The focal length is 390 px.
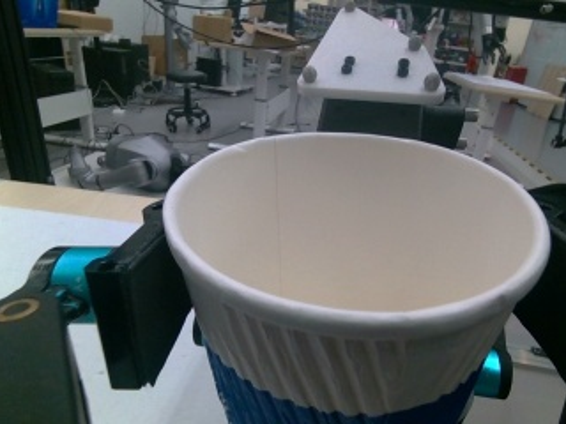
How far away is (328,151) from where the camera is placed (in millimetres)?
115

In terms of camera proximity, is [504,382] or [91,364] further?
[91,364]

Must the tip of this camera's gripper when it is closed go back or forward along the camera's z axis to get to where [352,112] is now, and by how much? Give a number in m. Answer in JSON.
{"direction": "forward", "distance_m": 0.039}

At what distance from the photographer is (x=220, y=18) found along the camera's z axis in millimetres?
2500

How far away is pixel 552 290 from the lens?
0.241ft

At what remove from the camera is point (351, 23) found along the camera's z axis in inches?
6.74

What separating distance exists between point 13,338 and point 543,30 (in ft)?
15.449

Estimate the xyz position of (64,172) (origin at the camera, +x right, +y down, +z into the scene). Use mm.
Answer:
(-1121, -205, 2058)

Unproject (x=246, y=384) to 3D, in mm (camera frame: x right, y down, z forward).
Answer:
(-6, 31, 69)

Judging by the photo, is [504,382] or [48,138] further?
[48,138]

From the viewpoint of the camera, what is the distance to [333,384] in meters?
0.060

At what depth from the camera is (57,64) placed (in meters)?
2.865

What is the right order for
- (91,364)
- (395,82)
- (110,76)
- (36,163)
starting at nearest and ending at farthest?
(395,82), (91,364), (36,163), (110,76)

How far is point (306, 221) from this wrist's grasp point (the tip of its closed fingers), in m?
0.013

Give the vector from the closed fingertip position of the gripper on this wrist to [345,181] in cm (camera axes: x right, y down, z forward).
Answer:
(0.1, -1.7, 0.4)

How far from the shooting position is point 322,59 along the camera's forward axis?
15.1 centimetres

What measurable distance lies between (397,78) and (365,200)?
0.053 m

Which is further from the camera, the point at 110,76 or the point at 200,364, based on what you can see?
the point at 110,76

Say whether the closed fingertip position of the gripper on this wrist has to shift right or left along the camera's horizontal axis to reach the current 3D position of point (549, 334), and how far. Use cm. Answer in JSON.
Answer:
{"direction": "right", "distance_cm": 3.7}

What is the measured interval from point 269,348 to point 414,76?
11.5 cm

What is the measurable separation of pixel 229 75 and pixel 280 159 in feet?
15.087

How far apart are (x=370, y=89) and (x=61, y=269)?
0.109m

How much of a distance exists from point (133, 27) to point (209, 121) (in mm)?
1425

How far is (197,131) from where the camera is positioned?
317.5 cm

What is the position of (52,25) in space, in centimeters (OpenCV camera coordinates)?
(-122.1, -99.2, 212.1)

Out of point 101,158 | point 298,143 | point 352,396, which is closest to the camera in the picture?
point 352,396

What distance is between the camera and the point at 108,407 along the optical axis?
275mm
